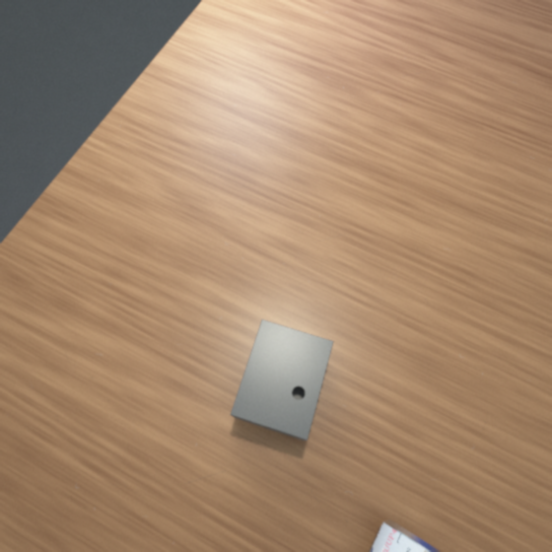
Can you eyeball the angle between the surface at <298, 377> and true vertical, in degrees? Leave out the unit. 90
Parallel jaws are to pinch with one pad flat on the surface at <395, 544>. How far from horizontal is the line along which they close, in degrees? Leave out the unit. 41
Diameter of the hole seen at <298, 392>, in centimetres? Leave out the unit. 1.2
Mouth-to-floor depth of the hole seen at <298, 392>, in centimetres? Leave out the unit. 2.2
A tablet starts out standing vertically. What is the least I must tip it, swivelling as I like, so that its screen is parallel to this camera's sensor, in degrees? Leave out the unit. 69
